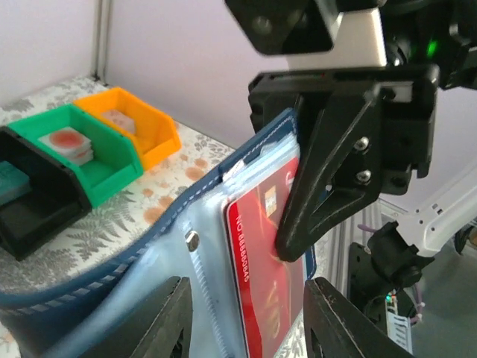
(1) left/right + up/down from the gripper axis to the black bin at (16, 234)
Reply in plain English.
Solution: It's 29.0 cm left and 16.2 cm down.
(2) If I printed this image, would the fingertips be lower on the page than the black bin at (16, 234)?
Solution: Yes.
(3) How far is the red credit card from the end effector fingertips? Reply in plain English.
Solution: Roughly 4.1 cm.
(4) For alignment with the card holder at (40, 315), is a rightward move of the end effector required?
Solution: no
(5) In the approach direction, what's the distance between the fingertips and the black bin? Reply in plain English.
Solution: Roughly 25.9 cm.
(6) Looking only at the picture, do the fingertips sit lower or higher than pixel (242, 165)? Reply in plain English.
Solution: The fingertips are lower in the picture.
